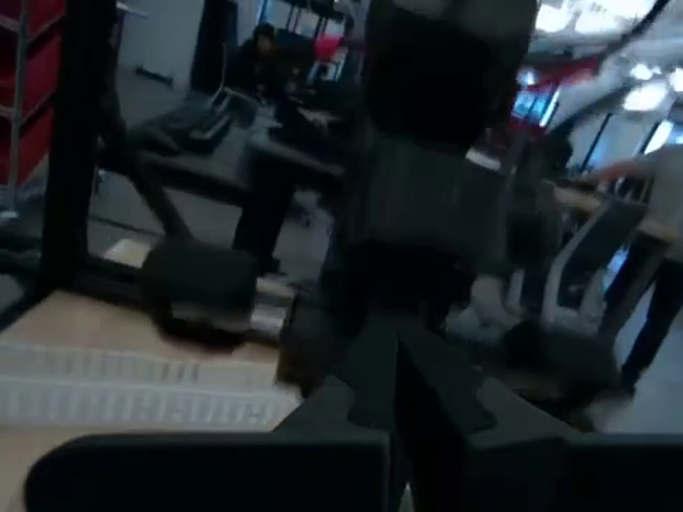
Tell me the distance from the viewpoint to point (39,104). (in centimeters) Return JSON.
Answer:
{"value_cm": 164.8}
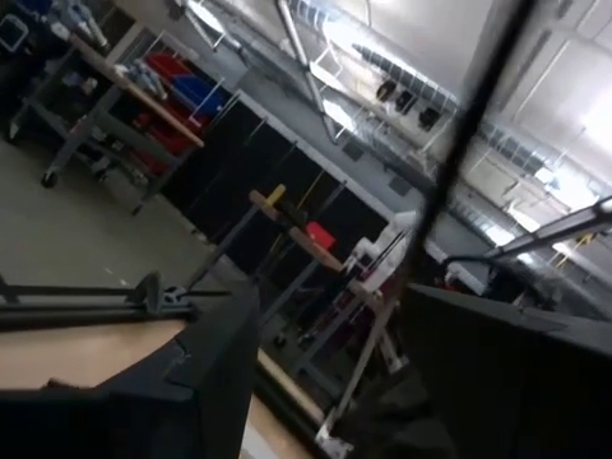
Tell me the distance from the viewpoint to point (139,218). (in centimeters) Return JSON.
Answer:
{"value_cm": 400.3}
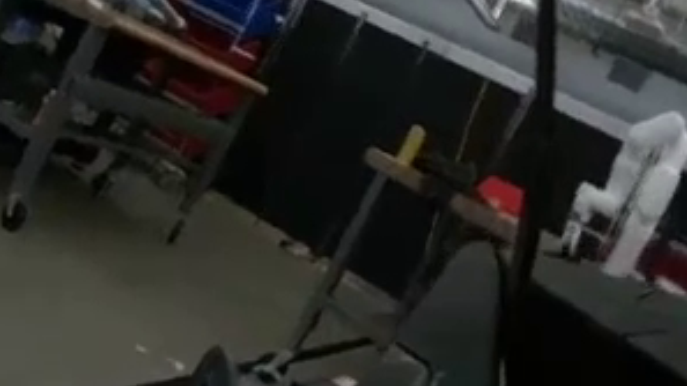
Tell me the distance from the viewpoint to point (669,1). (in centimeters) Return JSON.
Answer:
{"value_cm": 392.2}
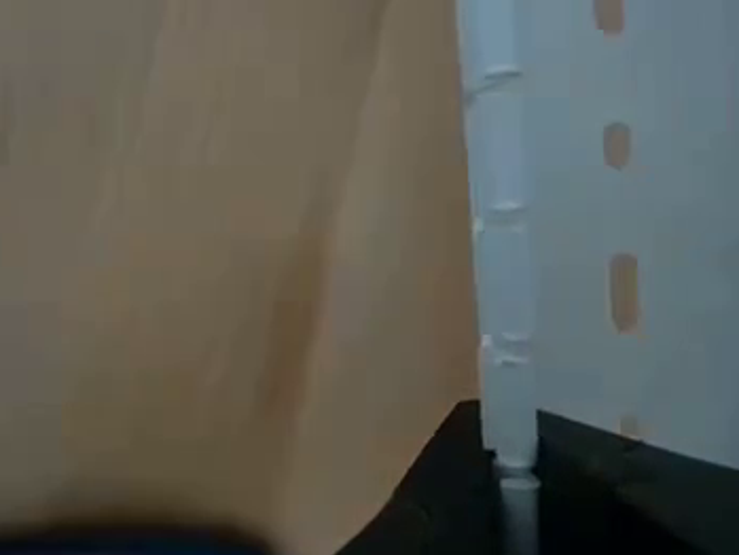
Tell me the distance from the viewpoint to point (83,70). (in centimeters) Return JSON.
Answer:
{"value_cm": 14.6}
